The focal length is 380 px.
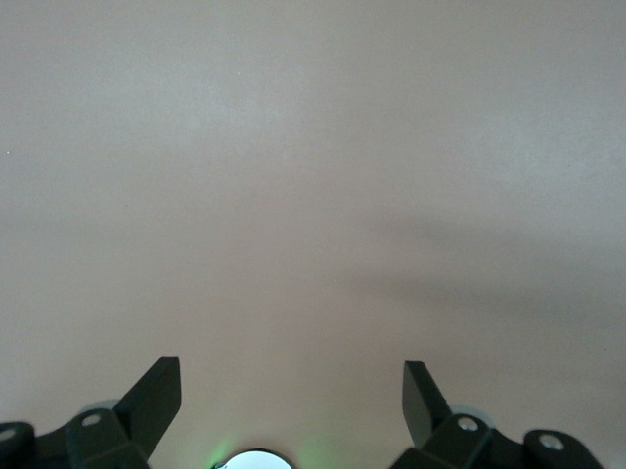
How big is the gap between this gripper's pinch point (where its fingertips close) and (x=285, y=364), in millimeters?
513

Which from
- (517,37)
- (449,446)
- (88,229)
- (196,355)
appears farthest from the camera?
(196,355)

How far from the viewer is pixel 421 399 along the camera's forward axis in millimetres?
125

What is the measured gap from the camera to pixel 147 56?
552 mm

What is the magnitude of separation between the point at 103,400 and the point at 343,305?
0.467 metres

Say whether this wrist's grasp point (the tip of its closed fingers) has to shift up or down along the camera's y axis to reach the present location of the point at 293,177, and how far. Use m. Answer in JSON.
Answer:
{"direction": "up", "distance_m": 0.157}

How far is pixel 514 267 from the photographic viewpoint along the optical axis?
60.5cm

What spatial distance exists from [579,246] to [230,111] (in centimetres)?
58.3

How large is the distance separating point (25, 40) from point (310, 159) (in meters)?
0.450

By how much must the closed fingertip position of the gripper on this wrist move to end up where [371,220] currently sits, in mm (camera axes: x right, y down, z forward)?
(97, -91, 430)

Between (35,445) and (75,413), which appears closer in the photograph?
(35,445)

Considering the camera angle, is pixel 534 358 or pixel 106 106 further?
pixel 534 358

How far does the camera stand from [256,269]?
2.021 ft

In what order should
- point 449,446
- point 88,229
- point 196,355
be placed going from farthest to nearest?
point 196,355 > point 88,229 > point 449,446

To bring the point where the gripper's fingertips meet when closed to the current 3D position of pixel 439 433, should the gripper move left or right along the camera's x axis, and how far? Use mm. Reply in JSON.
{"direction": "right", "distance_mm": 45}

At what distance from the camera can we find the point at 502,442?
10.6 centimetres

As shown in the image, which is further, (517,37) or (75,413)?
(75,413)

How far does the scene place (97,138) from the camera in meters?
0.578

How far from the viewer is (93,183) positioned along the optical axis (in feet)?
1.945

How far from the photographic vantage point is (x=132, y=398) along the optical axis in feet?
0.384

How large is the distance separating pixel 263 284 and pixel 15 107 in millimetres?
464

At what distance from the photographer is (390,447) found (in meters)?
0.680

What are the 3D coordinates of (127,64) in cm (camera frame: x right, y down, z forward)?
(-27.8, -25.7, 55.5)

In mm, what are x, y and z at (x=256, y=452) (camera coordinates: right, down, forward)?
(-108, 392, 688)

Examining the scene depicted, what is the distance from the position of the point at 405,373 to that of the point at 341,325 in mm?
487

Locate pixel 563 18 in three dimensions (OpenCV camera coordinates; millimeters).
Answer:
(348, -310, 529)
